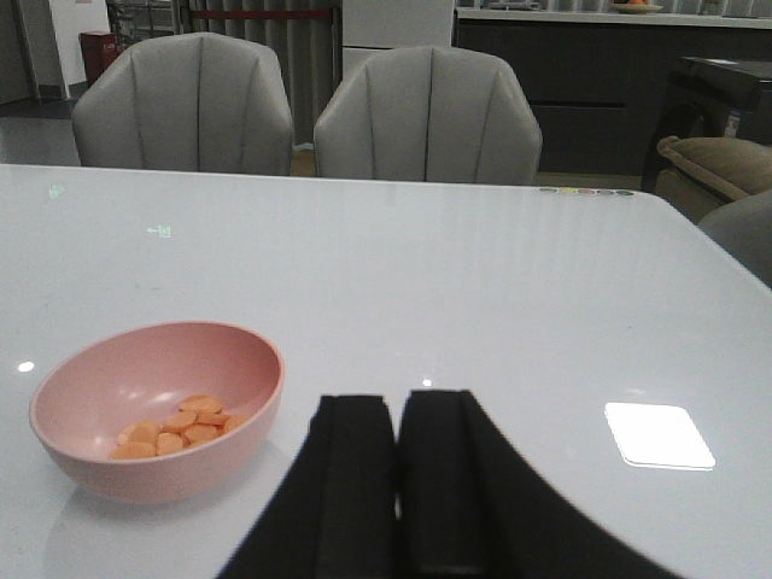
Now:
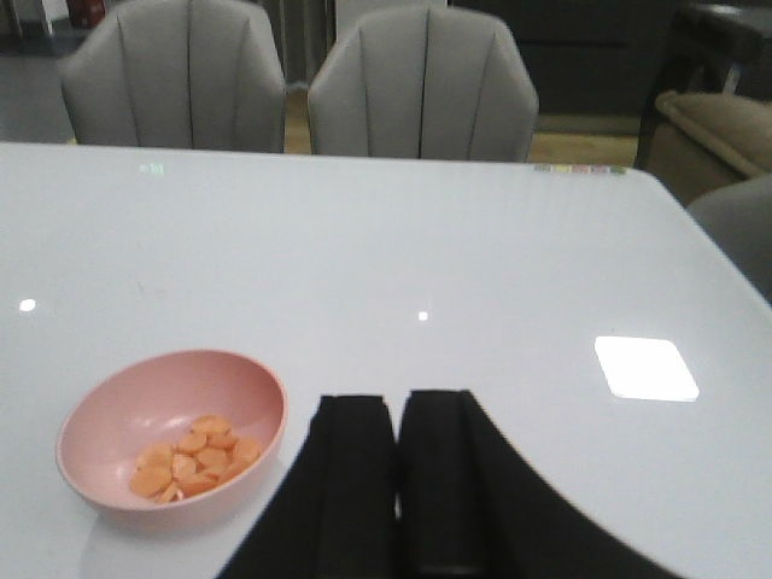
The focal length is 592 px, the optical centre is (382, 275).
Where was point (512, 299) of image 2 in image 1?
[522, 299]
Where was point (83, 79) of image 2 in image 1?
[94, 114]
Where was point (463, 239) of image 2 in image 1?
[470, 247]
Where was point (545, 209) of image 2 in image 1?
[553, 223]
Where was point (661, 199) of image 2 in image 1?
[671, 216]
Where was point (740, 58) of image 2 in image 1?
[738, 103]
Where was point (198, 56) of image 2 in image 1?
[208, 95]
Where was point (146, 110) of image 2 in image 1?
[154, 147]
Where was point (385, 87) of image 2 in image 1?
[390, 125]
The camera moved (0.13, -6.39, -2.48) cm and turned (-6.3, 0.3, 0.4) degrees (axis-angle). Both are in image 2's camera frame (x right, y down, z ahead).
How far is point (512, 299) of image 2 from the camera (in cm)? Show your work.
Same point in image 1: (522, 299)
Lens distortion: small
With the camera's turn undone = (522, 299) rotated by (6.3, -0.3, -0.4) degrees = (519, 233)
Disparity in y = 233 − 299 = -66 px
Pixels from centre = 233 − 275 = -42 px
Depth = (focal length × move down − pixels from centre × move ahead) ÷ disparity = (592 × (-6.39) − (-42) × (-2.48)) ÷ (-66) = (-3782.88 − 104.16) ÷ (-66) = -3887.04 ÷ (-66) = 58.9 cm
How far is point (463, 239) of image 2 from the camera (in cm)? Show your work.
Same point in image 1: (470, 247)
Lens distortion: small
With the camera's turn undone = (470, 247) rotated by (6.3, -0.3, -0.4) degrees = (467, 181)
Disparity in y = 181 − 239 = -58 px
Pixels from centre = 181 − 275 = -94 px
Depth = (focal length × move down − pixels from centre × move ahead) ÷ disparity = (592 × (-6.39) − (-94) × (-2.48)) ÷ (-58) = (-3782.88 − 233.12) ÷ (-58) = -4016 ÷ (-58) = 69.2 cm
